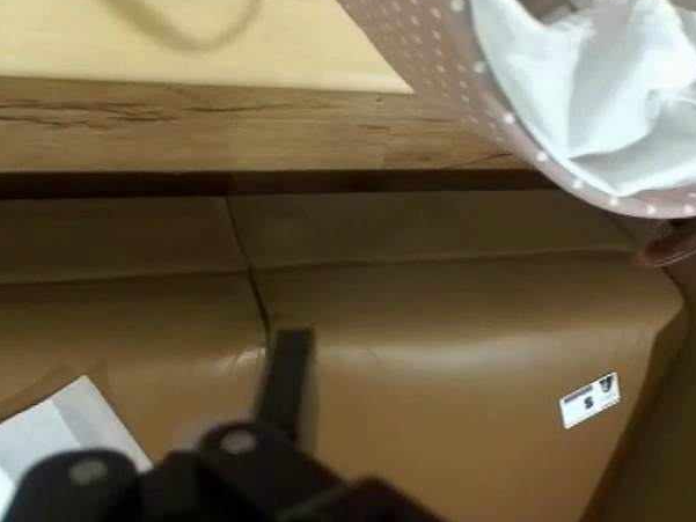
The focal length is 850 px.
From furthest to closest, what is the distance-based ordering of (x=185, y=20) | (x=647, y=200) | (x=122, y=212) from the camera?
1. (x=122, y=212)
2. (x=185, y=20)
3. (x=647, y=200)

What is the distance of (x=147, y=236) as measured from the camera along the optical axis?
107.2cm

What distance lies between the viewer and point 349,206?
47.22 inches

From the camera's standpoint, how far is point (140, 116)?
1.206m

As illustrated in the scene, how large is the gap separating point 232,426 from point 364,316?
872mm

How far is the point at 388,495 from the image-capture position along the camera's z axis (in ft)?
0.315

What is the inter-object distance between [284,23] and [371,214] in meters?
0.478

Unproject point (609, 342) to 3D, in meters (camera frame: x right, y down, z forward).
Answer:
(0.338, 0.105, 1.080)

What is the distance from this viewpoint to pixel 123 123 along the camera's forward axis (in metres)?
1.204

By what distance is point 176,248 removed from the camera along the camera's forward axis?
1.054m

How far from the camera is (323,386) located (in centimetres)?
97.4

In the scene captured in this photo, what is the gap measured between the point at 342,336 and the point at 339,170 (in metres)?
0.426

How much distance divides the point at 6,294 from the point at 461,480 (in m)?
0.614

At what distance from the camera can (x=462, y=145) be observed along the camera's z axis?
1.364m

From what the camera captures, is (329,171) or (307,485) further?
(329,171)

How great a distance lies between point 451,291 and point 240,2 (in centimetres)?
47.0

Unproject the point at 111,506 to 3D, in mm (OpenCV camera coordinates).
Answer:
(-28, 30, 104)

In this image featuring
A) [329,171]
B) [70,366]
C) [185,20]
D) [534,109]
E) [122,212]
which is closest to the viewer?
[534,109]

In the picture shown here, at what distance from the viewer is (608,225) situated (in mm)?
1245

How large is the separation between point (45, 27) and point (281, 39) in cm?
19.0

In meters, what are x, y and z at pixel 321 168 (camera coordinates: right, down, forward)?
(-0.040, -0.142, 1.312)

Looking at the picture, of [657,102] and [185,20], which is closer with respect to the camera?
[657,102]

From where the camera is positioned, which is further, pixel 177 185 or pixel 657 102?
pixel 177 185
